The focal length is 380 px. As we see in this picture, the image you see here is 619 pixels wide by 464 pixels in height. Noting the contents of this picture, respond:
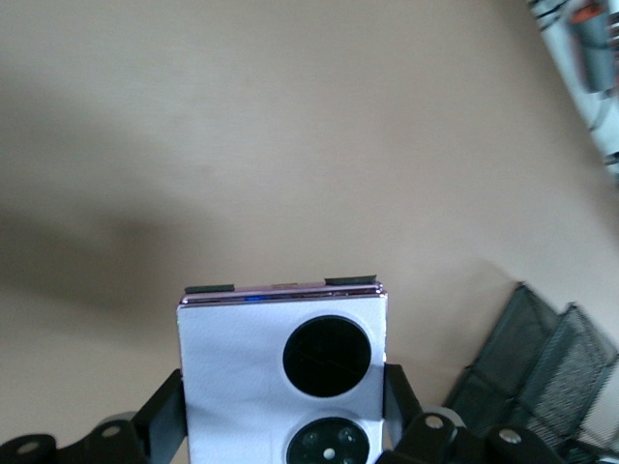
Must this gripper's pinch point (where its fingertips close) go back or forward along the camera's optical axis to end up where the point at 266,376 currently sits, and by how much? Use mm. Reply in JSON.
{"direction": "back", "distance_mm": 32}

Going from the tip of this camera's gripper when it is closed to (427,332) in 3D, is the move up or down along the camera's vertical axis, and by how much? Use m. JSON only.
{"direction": "down", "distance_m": 0.047}

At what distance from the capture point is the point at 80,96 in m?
0.209

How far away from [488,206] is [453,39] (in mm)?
182

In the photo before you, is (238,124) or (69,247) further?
(238,124)

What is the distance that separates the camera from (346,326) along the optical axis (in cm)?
13.1

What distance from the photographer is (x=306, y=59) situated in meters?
0.266

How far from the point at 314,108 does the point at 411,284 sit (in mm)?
209

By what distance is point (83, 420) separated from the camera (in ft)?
0.860

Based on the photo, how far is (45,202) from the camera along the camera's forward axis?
0.215 m

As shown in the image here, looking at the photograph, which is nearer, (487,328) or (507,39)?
(507,39)

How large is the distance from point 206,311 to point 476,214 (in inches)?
14.12

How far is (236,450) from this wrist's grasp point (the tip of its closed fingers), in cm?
3.7

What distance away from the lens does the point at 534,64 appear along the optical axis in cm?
38.6

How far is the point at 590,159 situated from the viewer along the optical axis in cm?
49.4

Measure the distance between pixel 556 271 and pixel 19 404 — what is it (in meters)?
0.619

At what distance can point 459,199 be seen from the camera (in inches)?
15.32

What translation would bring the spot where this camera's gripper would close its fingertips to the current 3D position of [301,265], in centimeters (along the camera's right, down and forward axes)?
(0.1, -3.8, 15.1)

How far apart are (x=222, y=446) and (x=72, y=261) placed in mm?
162

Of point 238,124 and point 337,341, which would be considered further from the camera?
point 238,124

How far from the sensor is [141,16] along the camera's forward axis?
0.696 ft

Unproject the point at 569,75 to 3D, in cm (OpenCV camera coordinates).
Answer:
(28.9, -18.1, 41.9)

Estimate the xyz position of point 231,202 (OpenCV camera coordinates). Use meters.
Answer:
(-0.058, -0.024, 0.270)

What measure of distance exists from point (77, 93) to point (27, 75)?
0.023 metres

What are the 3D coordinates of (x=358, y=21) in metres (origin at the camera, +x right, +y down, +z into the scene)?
(0.034, -0.160, 0.278)

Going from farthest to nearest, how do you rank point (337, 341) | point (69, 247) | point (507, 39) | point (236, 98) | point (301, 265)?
1. point (507, 39)
2. point (301, 265)
3. point (236, 98)
4. point (69, 247)
5. point (337, 341)

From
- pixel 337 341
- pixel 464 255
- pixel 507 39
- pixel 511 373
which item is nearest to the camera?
pixel 337 341
